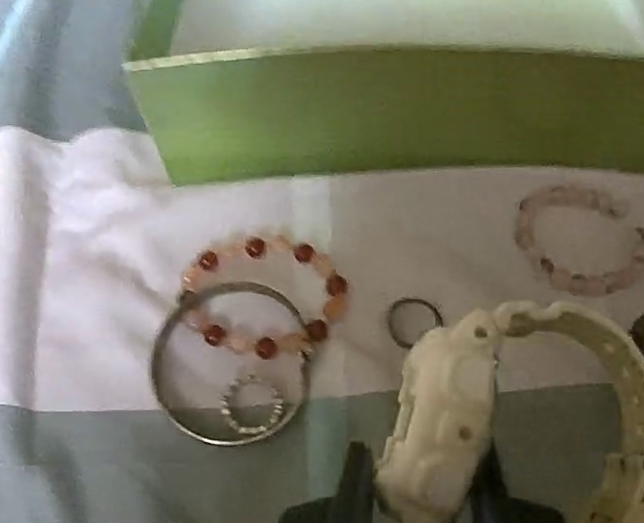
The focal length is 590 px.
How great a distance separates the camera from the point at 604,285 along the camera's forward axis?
0.21 meters

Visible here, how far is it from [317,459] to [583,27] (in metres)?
0.27

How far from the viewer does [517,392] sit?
199 millimetres

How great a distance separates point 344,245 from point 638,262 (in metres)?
0.12

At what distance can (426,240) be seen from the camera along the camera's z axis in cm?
22.9

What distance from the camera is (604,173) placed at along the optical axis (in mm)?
240

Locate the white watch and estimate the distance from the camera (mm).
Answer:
[447,410], 99 mm

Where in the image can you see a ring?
[414, 320]

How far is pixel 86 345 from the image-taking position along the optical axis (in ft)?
0.71

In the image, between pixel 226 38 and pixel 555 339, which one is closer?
pixel 555 339

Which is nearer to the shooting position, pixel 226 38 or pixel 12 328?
pixel 12 328

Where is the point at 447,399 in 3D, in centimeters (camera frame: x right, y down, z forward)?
(2.2, 2.4, 10.0)

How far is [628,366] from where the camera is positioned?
0.378ft

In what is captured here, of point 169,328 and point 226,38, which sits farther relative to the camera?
point 226,38

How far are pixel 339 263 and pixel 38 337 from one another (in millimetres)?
126

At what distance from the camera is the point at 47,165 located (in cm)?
25.7

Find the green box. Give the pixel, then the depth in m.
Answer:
[467, 115], 0.213 m

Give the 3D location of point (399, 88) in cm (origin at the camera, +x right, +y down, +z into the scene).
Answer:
(2.6, -6.1, 20.0)

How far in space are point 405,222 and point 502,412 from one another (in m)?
0.08

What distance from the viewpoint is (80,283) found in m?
0.23
